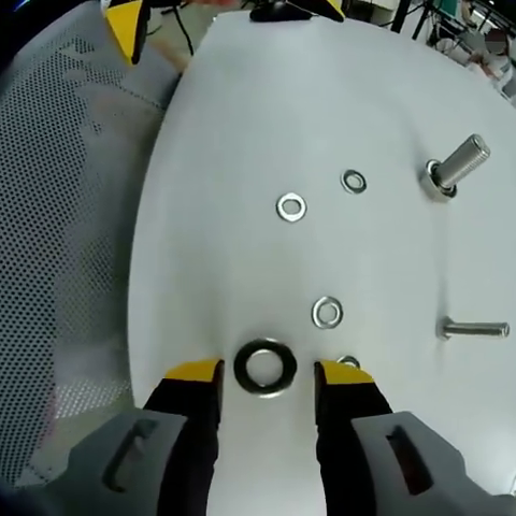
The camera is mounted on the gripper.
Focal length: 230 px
1. Could you estimate how far the large washer is from the camera?
(A) 5.7 centimetres
(B) 12.3 centimetres
B
2. What's the as-the-crow-flies distance from the small washer at pixel [291, 208] to the large washer at pixel [266, 367]?
(A) 9.8 centimetres
(B) 17.4 centimetres
(C) 54.5 centimetres
(D) 30.8 centimetres
A
3. the small washer how wide
Answer in cm.
1.9 centimetres
